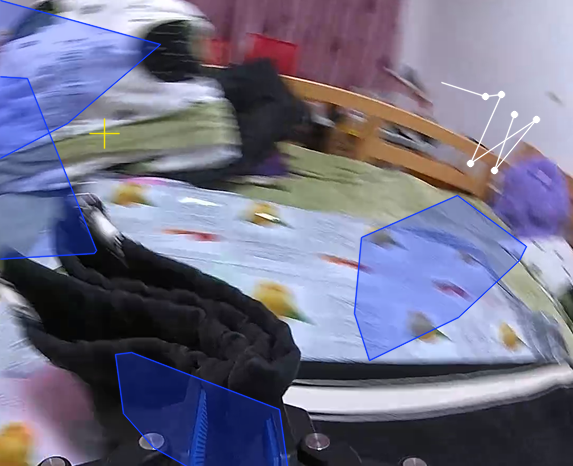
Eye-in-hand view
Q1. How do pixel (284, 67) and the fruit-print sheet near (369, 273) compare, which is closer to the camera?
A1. the fruit-print sheet near (369, 273)

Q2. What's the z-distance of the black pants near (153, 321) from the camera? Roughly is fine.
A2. 13 cm

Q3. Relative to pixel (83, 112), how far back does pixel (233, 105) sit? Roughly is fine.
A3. 24 cm

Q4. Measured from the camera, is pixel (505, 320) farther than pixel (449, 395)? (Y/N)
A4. Y

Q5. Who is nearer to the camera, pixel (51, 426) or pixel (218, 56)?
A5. pixel (51, 426)

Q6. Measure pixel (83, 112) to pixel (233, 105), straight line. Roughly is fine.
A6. 36 cm

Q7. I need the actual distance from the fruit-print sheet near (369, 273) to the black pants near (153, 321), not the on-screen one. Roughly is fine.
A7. 43 cm

